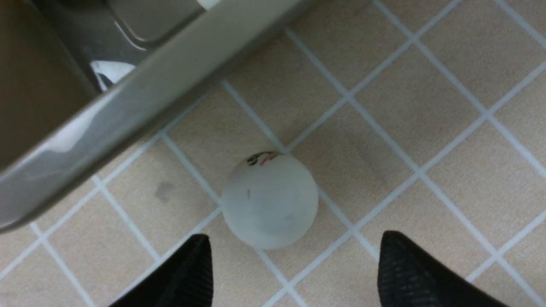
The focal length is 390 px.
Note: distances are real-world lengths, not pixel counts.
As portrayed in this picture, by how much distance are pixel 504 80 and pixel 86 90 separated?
0.20 m

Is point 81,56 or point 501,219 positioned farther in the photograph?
point 81,56

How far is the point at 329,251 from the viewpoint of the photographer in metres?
0.18

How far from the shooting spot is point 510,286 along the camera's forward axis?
17.0 centimetres

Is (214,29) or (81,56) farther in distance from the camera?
(81,56)

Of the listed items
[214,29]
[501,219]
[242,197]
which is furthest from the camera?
[501,219]

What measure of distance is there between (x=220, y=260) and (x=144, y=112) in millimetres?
106

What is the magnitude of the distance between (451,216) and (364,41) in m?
0.09

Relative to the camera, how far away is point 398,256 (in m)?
0.10

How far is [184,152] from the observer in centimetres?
18.9

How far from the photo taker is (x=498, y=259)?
0.17m

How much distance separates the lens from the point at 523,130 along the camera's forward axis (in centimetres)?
17.4

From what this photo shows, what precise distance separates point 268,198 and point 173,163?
2.59 inches

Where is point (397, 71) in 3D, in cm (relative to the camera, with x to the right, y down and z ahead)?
(5.4, -4.1, 18.2)

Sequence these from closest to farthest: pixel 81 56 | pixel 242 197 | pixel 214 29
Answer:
pixel 214 29, pixel 242 197, pixel 81 56

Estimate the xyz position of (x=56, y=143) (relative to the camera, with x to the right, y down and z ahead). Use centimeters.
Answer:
(-5.7, -0.4, 9.8)

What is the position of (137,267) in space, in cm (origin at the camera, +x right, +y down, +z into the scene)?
(-6.9, 5.2, 18.7)

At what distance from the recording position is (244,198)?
5.90 inches

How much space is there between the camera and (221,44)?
0.313ft

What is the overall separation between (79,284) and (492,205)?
0.20m

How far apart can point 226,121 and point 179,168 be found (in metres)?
0.03

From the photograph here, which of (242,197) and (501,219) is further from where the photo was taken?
(501,219)

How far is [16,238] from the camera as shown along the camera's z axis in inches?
7.68
